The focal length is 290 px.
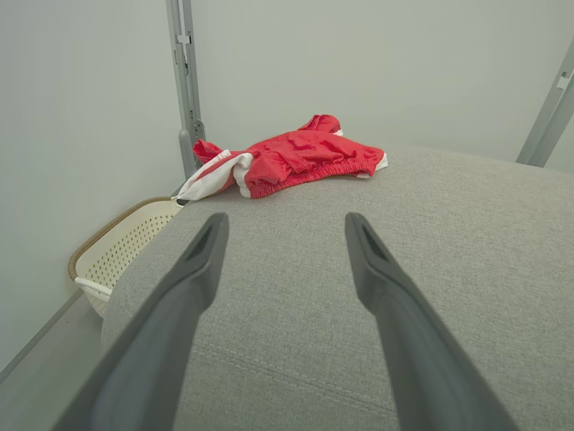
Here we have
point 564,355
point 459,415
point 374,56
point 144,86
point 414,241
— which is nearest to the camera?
point 459,415

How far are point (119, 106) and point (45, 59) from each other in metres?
0.178

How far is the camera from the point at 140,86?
2.134 feet

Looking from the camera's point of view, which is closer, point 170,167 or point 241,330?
point 241,330

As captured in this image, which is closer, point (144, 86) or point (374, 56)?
point (144, 86)

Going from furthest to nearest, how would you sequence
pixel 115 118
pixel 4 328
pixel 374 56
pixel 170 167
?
pixel 170 167
pixel 374 56
pixel 115 118
pixel 4 328

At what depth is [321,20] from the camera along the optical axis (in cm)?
73.7

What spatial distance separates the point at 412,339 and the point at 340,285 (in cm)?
20.7

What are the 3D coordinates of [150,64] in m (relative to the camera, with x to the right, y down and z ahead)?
(-0.328, -0.364, 0.672)

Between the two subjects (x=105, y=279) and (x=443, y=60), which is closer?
(x=105, y=279)

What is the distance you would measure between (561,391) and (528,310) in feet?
0.208

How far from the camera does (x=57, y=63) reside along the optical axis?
0.439 metres

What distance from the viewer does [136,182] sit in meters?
0.693

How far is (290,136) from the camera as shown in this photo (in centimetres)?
47.8

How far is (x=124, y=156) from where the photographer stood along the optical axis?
2.087ft

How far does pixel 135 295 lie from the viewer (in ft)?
0.890

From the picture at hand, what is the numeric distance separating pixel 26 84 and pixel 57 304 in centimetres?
38.1

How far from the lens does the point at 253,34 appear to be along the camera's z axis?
798mm

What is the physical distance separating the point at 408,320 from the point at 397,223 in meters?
0.282

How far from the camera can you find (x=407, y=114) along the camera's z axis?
0.800 metres

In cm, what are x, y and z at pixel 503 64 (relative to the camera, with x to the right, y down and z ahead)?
(51.7, -36.1, 67.9)

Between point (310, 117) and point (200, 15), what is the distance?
1.424 ft

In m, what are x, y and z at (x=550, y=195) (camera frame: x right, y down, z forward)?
(0.364, -0.028, 0.399)
